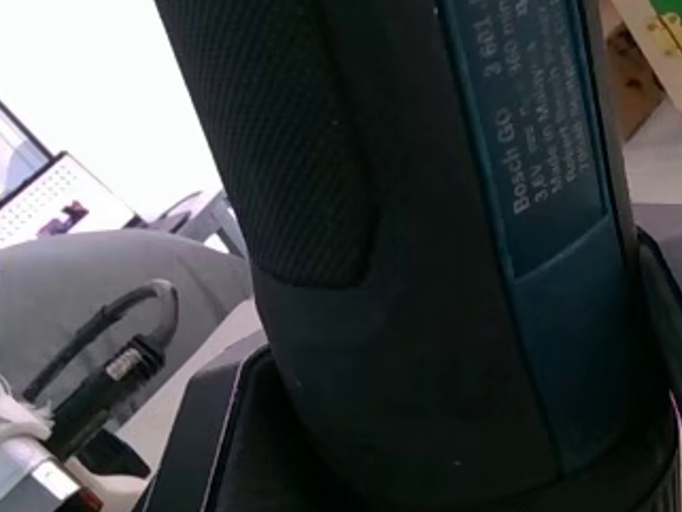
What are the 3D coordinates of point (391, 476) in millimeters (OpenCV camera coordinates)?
(5, 19, 74)

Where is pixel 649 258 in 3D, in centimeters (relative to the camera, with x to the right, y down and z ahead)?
(2.7, 0.0, 7.2)

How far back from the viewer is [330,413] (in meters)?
0.07

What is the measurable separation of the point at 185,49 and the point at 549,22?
1.03 inches

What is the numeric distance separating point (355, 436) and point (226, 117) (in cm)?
3.0

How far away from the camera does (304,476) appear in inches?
3.13

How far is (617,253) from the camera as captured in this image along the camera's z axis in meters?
0.07

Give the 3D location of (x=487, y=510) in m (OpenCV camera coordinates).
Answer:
(0.013, 0.022, 0.072)

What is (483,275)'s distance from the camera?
61 mm

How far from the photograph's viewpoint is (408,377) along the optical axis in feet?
0.22

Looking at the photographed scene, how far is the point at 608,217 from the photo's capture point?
0.07 metres

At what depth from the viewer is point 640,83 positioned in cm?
49.1

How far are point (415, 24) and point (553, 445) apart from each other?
37 mm

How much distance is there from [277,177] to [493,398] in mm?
25

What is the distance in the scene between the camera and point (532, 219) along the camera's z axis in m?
0.06

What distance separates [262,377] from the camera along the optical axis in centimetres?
8.0

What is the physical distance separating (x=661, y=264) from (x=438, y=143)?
26mm

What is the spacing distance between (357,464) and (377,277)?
0.02m
